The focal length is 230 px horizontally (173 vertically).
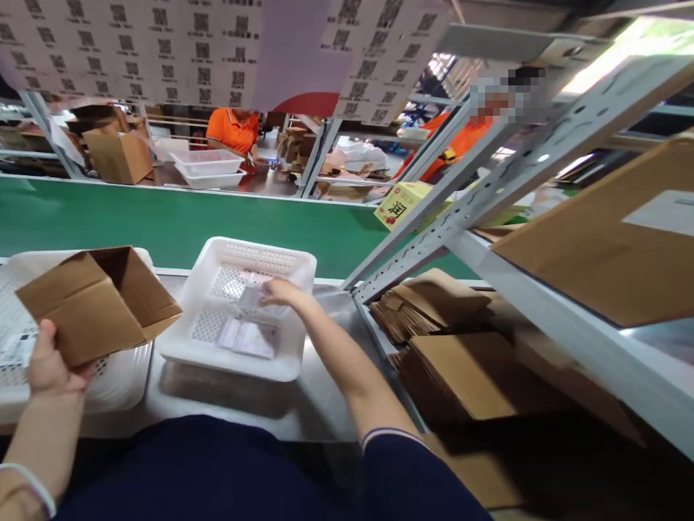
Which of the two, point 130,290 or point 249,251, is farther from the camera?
point 249,251

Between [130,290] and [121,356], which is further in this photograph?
[121,356]

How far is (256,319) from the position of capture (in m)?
0.582

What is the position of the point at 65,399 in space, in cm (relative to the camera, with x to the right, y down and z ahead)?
(-31.5, 22.6, 16.4)

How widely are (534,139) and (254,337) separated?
73.3 centimetres

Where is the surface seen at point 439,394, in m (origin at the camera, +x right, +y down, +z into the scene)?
(0.185, 0.397, 0.655)

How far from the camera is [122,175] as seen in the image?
0.983 m

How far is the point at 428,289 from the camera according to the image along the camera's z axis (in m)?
0.828

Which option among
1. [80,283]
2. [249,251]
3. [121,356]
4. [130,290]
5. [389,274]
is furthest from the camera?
[389,274]

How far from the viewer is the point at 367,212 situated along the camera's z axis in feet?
5.321

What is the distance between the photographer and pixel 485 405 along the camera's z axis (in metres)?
0.604

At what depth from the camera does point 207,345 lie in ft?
1.587

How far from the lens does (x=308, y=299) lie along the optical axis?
45.0 cm

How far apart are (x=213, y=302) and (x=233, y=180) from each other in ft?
3.978

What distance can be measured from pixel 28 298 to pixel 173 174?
1.856m

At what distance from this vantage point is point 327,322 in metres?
0.420

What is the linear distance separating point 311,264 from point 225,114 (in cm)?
162.9

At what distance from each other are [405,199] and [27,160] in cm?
245.8

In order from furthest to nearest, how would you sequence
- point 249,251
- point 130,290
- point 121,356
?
point 249,251 > point 121,356 > point 130,290

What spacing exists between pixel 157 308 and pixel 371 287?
0.735 m

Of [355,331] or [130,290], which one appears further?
[355,331]

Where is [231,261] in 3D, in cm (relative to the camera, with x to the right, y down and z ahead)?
(-33.5, 0.5, 63.2)

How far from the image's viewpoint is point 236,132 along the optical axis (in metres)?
1.450
